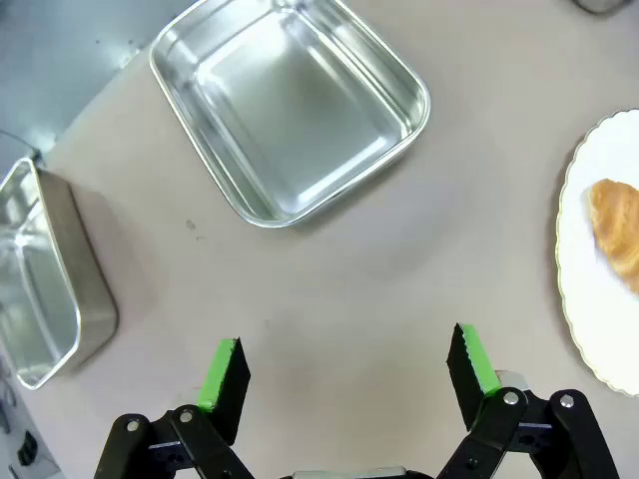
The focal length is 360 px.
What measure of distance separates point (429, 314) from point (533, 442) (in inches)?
5.60

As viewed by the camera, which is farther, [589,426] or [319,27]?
[319,27]

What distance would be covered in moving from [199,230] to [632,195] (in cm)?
31.1

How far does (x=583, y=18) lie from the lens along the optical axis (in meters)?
0.215

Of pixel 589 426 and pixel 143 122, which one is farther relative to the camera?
pixel 143 122

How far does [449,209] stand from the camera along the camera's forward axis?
0.230m

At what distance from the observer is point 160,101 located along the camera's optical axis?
268 millimetres

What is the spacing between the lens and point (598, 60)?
0.213 metres

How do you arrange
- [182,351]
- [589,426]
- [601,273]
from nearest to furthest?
[589,426] < [601,273] < [182,351]

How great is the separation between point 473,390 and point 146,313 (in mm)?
246

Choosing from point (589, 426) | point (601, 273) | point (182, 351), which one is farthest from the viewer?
point (182, 351)

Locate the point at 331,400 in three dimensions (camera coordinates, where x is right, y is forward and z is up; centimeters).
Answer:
(0.4, 23.5, -9.9)

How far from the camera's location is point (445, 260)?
0.229 meters

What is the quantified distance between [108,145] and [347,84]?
0.714 ft

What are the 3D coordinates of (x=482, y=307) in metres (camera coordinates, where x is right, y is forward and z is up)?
(0.104, 0.223, -0.033)

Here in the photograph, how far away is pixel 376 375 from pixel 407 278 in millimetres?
68

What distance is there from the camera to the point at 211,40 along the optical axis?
0.244 meters

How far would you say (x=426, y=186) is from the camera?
0.765 feet

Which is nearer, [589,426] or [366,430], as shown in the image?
[589,426]

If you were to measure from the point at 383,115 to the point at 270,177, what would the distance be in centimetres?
9.1

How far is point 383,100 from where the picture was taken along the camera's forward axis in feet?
0.768

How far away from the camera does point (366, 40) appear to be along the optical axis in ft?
0.656

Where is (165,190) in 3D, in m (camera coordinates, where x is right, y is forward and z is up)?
(-0.128, 0.263, 0.053)
